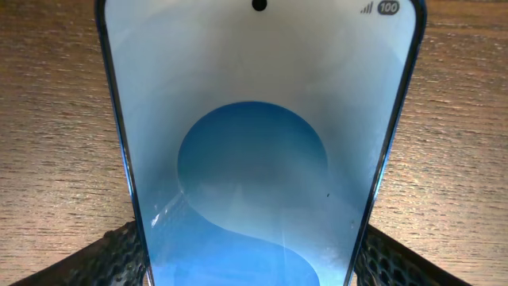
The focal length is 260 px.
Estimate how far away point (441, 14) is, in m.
0.07
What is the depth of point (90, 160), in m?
0.09
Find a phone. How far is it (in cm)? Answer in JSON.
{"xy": [258, 83], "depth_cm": 6.7}
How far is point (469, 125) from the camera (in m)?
0.08
